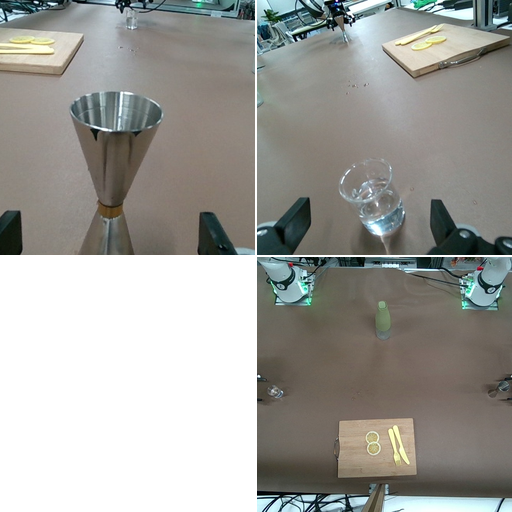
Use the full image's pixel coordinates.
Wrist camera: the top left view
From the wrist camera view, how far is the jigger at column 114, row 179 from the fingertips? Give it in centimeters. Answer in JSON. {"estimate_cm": 2.6}
